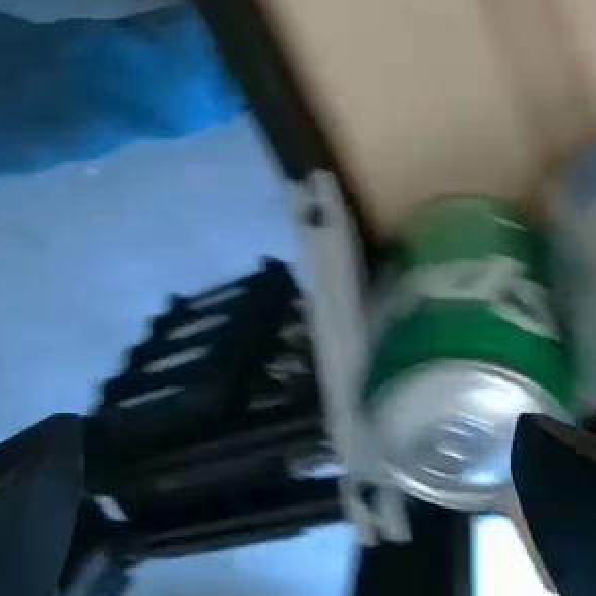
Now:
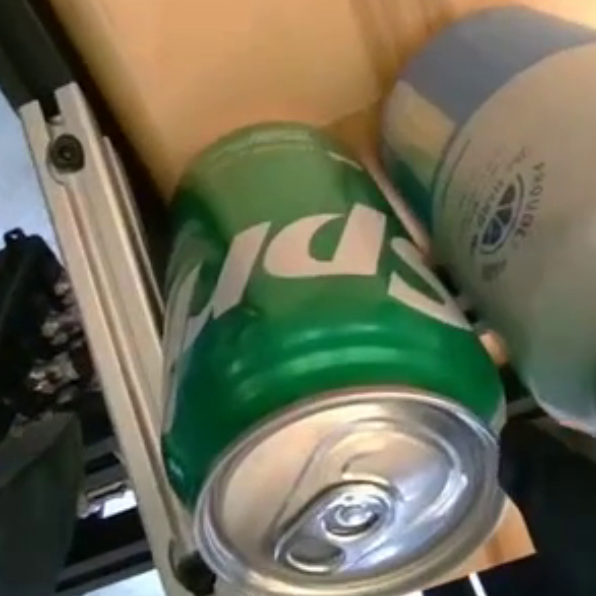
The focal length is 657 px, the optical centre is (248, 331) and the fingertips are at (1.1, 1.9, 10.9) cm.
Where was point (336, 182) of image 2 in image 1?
[493, 239]
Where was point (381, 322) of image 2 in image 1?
[494, 328]
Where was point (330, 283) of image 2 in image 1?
[469, 304]
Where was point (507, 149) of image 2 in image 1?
out of view
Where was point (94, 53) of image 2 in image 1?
[336, 141]
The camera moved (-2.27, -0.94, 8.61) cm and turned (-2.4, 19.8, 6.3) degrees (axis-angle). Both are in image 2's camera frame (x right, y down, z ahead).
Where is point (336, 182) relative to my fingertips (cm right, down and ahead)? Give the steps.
Match in image 1: (493, 239)
Lens distortion: small
Corrected for the turn = (493, 239) rotated by (2.4, -19.8, -6.3) degrees = (245, 204)
Parallax in x = 245 - 336 = -91 px
Pixels from centre = 245 - 248 = -3 px
Depth = (focal length * move right - pixels from centre * move ahead) / parallax = (657 * (-2.27) - (-3) * 8.61) / (-91) = (-1491.39 - (-25.83)) / (-91) = -1465.56 / (-91) = 16.1 cm
Right of the camera = (x - centre x) * depth / focal length = (336 - 248) * 16.1 / 657 = 2.2 cm
Down from the camera = (y - centre y) * depth / focal length = (182 - 331) * 16.1 / 657 = -3.7 cm
From the fingertips = (right, down, depth) - fingertips = (2.2, -3.7, 16.1) - (1.1, 1.9, 10.9) = (1.1, -5.6, 5.2) cm
If I closed now, would that point be between the fingertips? no
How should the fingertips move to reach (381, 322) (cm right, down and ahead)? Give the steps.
Match in image 1: (494, 328)
Lens distortion: small
Corrected for the turn = (494, 328) rotated by (2.4, -19.8, -6.3) degrees = (254, 288)
Parallax in x = 254 - 381 = -127 px
Pixels from centre = 254 - 248 = 6 px
Depth = (focal length * move right - pixels from centre * move ahead) / parallax = (657 * (-2.27) - 6 * 8.61) / (-127) = (-1491.39 - 51.66) / (-127) = -1543.05 / (-127) = 12.2 cm
Right of the camera = (x - centre x) * depth / focal length = (381 - 248) * 12.2 / 657 = 2.5 cm
Down from the camera = (y - centre y) * depth / focal length = (322 - 331) * 12.2 / 657 = -0.2 cm
From the fingertips = (right, down, depth) - fingertips = (2.5, -0.2, 12.2) - (1.1, 1.9, 10.9) = (1.4, -2.1, 1.3) cm
If I closed now, would that point be between the fingertips? no
